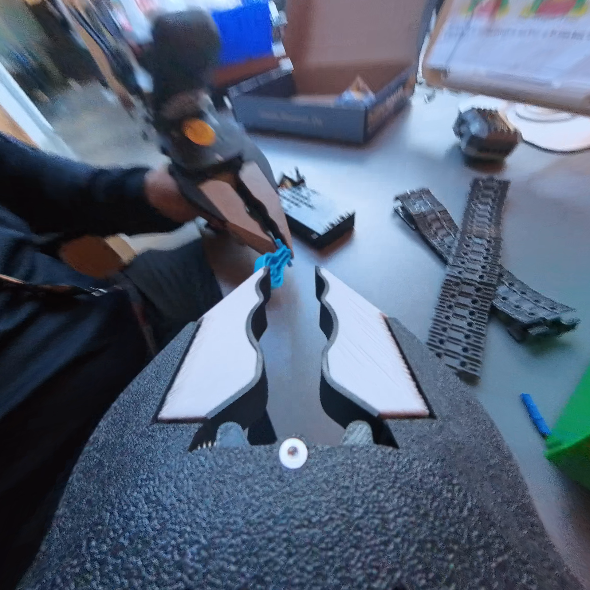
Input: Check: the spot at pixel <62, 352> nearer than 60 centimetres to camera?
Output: Yes.
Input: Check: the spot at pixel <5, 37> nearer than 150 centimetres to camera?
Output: No.
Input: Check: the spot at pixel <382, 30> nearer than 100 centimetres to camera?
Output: Yes.
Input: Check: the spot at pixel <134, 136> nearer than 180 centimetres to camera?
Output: No.
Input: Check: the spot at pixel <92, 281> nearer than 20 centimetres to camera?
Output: No.
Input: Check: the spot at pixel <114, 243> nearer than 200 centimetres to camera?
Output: Yes.
